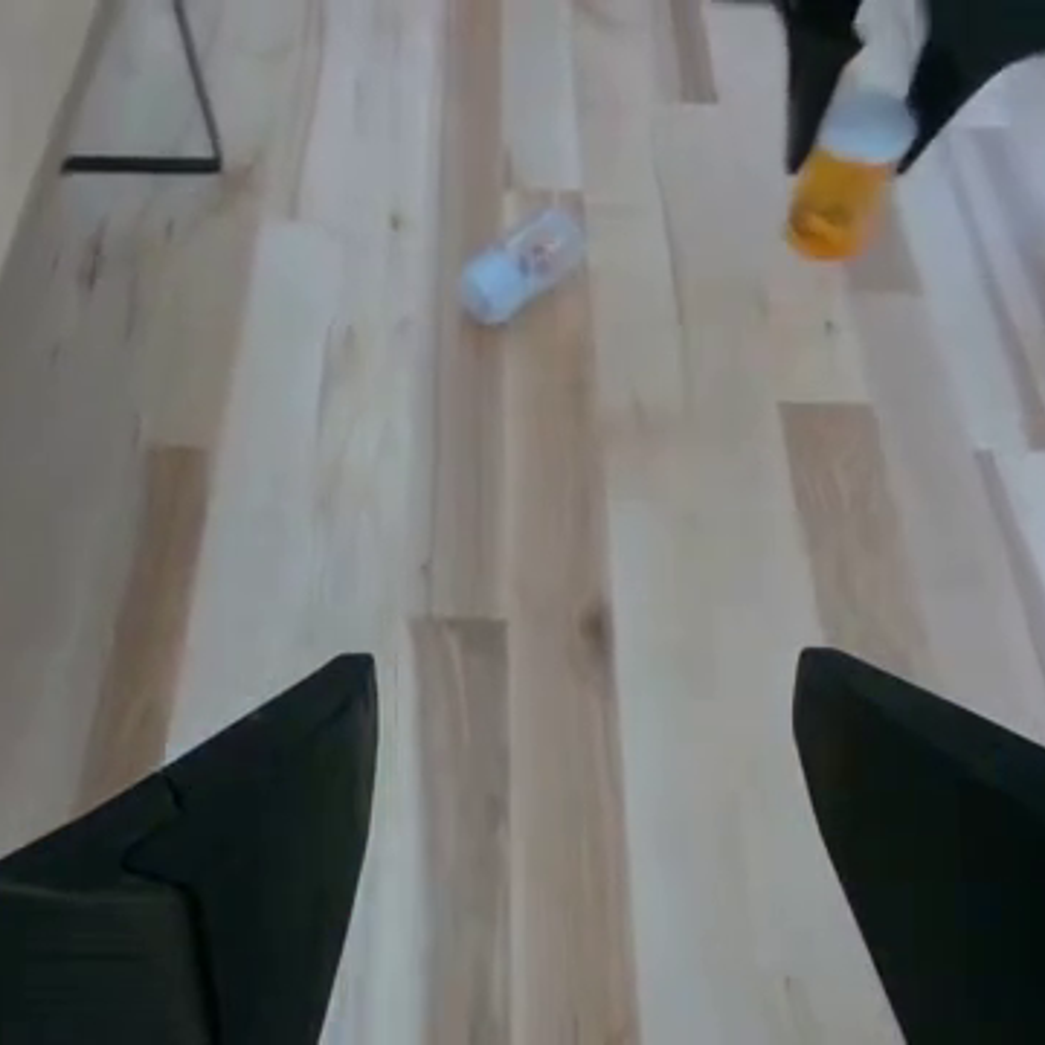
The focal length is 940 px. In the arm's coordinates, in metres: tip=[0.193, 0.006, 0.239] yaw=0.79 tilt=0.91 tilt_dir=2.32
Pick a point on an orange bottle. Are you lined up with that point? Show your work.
Orange bottle: at (840, 198)
Where the gripper would land if lowered straight down: (499, 980)
Error right in the picture ≈ 0.168 m
Error up in the picture ≈ 0.342 m
Picture right, in the arm's axes = (cos(yaw), sin(yaw)) = (cos(0.79), sin(0.79)) = (0.704, 0.710)
Picture up, in the arm's axes = (-sin(yaw), cos(yaw)) = (-0.710, 0.704)
Move = error right × picture right + error up × picture up = 0.168 × (0.704, 0.710) + 0.342 × (-0.710, 0.704) = (-0.125, 0.360) m
Target = tip + move = (0.193, 0.006) + (-0.125, 0.360) = (0.068, 0.366) m
Distance to move = √((-0.125)² + 0.360²) = 0.381 m
Lined up (within 0.02 m)? 0.381 ≥ 0.02, so no
